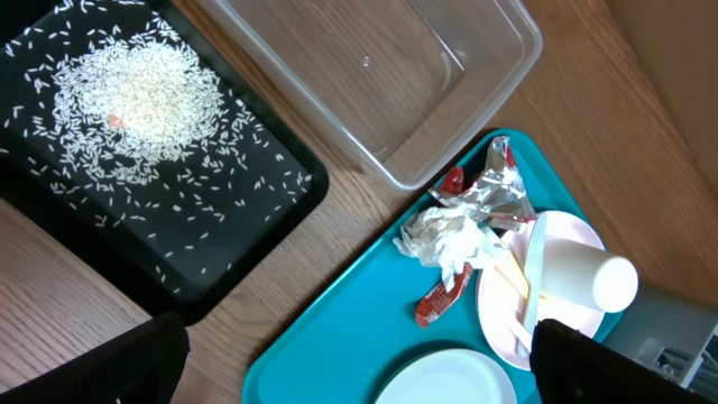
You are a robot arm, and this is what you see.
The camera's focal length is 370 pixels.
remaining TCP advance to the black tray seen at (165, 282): 189 mm
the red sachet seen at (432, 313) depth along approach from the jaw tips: 220 mm
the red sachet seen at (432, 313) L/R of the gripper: Right
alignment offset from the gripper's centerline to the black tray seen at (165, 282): Left by 174 mm / down by 135 mm
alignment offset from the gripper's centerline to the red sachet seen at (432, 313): Right by 76 mm / down by 199 mm
